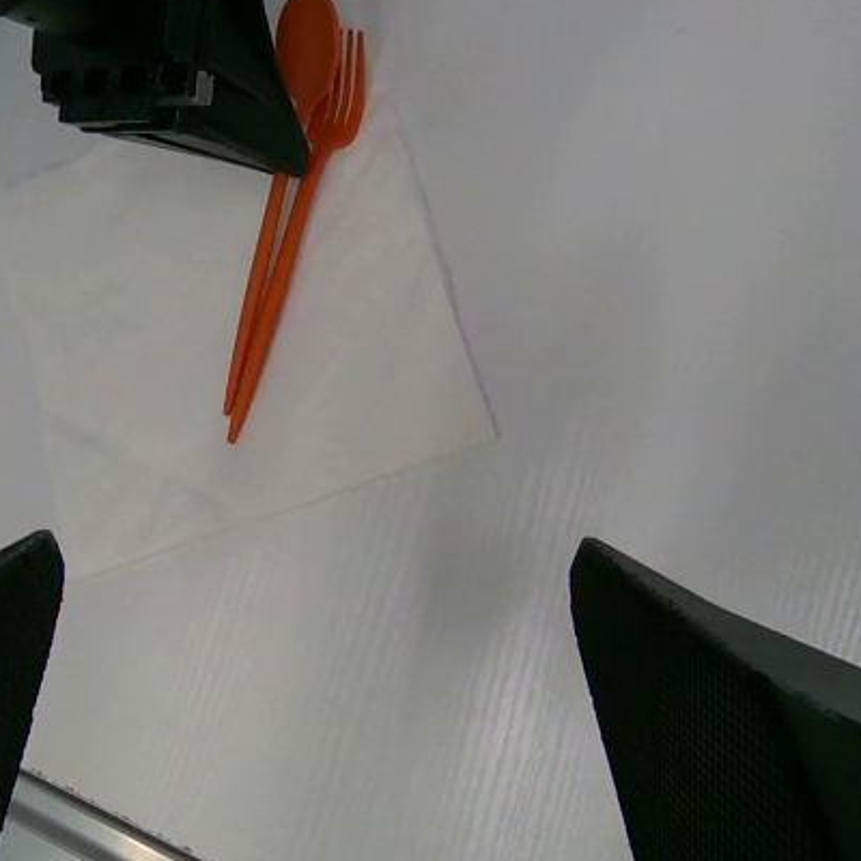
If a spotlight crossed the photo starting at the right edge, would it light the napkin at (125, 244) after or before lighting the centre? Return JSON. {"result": "after"}
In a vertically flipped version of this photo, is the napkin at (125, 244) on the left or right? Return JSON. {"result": "left"}
